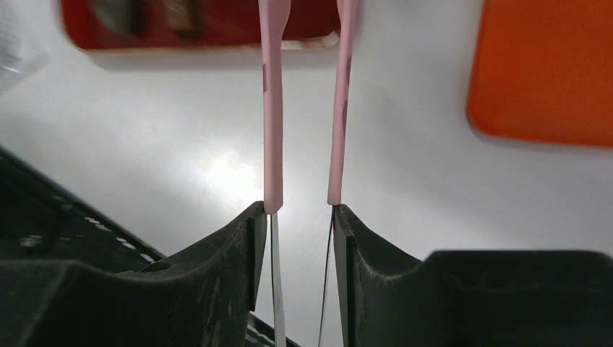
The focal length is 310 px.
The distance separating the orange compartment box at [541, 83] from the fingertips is 219 mm.
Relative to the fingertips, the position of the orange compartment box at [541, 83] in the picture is higher.
